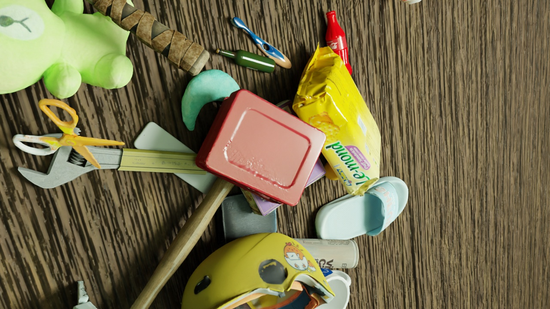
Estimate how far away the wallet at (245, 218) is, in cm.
68.2
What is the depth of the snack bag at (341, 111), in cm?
69.2
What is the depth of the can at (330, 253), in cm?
73.9
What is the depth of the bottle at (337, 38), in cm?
72.2
